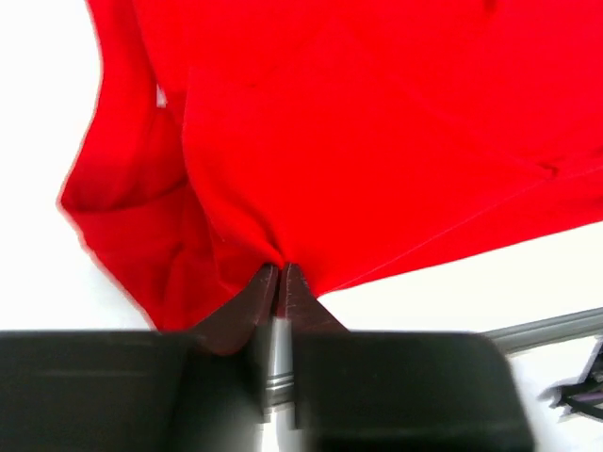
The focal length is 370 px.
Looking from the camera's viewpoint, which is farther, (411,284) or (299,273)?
(411,284)

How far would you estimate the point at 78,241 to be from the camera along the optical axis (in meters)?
0.202

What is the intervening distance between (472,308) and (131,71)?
0.315 meters

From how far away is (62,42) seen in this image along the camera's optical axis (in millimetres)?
165

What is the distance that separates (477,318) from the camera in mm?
333

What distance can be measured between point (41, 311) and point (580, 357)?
0.515m

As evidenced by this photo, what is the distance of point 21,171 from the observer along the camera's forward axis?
180 millimetres

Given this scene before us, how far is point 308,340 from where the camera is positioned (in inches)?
1.37

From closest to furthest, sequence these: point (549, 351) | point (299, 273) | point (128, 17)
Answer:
point (299, 273)
point (128, 17)
point (549, 351)

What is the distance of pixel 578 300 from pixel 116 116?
43.9 cm

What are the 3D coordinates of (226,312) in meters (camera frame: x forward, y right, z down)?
(0.093, -0.017, 0.021)

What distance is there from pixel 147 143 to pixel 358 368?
18.8 cm

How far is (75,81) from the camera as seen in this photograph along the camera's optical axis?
172mm

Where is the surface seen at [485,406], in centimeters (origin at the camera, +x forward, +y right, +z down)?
(3.0, 1.6, 1.5)

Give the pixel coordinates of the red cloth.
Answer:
(377, 122)

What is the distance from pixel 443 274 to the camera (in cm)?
29.7

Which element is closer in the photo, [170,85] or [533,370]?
[170,85]

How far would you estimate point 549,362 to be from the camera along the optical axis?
1.303ft
